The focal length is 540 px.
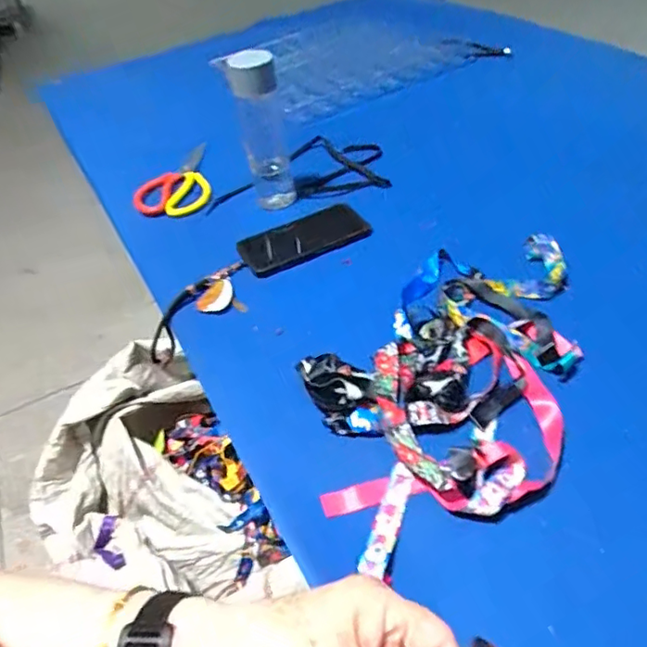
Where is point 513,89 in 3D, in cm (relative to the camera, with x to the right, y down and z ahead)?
(39.5, -48.7, 113.3)

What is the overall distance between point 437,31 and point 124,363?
2.860ft

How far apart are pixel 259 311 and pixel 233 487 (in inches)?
15.44

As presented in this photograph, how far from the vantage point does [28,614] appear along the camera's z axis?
1.090ft

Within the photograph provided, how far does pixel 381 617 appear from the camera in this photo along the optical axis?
290 mm

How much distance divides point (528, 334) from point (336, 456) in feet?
1.152

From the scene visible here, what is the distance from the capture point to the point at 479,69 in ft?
3.576

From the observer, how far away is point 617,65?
107.7 cm

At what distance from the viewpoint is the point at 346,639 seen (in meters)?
0.287

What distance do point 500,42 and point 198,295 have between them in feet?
2.735

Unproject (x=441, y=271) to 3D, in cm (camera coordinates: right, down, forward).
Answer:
(14.0, -6.2, 64.6)

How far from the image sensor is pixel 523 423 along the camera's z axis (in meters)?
0.484

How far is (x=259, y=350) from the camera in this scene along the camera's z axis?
0.696 metres

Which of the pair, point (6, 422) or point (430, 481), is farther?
point (6, 422)

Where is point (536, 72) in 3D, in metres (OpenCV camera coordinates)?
(0.434, -0.512, 1.111)

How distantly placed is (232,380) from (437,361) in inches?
11.72

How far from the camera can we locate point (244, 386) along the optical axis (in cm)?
72.6

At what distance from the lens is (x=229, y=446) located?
92.6 cm

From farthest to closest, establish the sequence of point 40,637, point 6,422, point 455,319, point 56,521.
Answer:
point 6,422 > point 56,521 > point 455,319 > point 40,637

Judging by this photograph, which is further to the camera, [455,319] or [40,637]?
[455,319]

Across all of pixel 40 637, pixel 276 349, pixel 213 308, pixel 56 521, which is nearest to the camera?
pixel 40 637

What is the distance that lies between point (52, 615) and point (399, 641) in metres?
0.211

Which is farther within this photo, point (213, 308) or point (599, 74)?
point (599, 74)
